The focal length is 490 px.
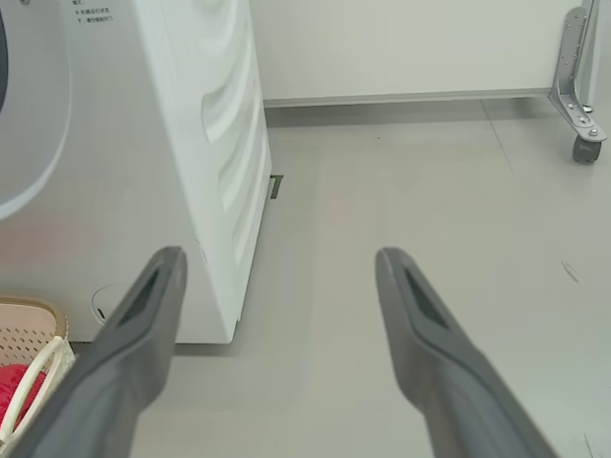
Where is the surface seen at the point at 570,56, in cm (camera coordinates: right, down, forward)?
(50.3, -33.0, 99.0)

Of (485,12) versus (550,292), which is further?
(485,12)

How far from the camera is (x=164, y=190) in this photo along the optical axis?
0.463 meters

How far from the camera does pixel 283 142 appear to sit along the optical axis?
1.123 metres

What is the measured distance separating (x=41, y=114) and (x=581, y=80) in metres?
0.990

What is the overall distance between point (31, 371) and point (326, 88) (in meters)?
0.813

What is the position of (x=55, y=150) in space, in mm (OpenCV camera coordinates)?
(-245, -77, 457)

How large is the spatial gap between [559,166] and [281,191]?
50.9 cm

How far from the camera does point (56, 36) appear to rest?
39.3 centimetres

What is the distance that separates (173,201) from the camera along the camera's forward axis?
47.0 centimetres

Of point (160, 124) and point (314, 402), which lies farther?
point (314, 402)

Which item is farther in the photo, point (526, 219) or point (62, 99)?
point (526, 219)

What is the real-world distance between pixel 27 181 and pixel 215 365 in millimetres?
314

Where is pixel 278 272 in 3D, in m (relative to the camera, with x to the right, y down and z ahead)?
(-0.045, 0.068, 0.753)

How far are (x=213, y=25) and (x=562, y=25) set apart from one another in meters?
0.702

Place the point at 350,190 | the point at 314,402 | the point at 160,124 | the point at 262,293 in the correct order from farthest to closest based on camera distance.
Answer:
the point at 350,190 → the point at 262,293 → the point at 314,402 → the point at 160,124

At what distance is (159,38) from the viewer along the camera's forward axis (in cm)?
40.0

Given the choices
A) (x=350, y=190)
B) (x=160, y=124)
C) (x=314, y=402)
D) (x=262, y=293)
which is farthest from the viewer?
(x=350, y=190)

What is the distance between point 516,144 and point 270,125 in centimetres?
54.4

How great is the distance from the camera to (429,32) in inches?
38.21

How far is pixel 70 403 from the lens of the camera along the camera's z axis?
0.229ft

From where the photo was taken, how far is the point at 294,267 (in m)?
0.758

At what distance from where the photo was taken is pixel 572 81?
1014mm
